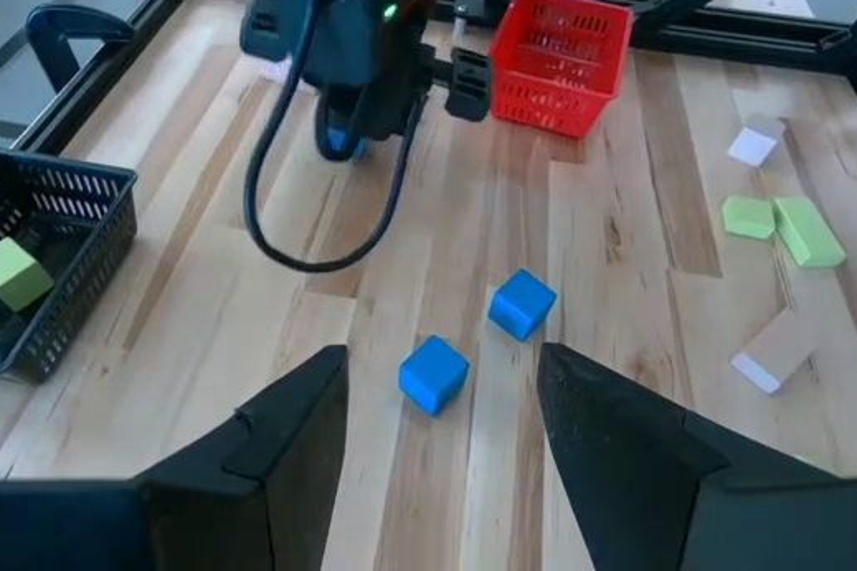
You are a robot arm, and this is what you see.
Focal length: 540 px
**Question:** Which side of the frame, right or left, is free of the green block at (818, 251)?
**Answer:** left

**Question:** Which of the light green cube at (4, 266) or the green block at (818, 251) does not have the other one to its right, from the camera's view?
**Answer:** the green block

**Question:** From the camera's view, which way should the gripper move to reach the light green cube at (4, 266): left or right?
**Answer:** left

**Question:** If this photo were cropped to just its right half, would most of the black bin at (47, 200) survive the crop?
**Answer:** no

